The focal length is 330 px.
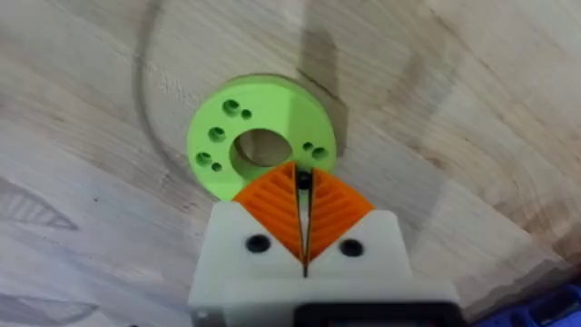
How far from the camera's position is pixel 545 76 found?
189mm

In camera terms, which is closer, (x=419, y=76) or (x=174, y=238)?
(x=419, y=76)

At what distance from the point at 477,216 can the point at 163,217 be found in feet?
0.756

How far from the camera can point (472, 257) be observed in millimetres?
259

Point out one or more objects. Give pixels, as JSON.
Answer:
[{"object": "screw", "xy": [304, 180]}, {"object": "green ring-shaped disc", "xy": [264, 123]}]

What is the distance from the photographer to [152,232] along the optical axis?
257 mm

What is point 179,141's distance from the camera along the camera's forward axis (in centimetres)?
21.7

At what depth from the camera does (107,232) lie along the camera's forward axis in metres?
0.259

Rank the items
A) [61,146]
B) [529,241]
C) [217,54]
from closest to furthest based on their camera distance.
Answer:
1. [217,54]
2. [61,146]
3. [529,241]

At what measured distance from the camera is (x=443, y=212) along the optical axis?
0.781ft

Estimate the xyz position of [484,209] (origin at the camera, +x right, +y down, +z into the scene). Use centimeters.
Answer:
(13.5, 3.6, 23.6)

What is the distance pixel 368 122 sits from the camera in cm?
20.6

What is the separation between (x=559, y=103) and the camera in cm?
19.6

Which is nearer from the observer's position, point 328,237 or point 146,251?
point 328,237

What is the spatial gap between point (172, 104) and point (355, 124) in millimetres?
113

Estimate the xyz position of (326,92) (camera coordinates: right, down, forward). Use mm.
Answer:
(19, -39, 197)

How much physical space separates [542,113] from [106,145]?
27.5 cm

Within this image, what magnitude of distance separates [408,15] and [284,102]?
0.080m
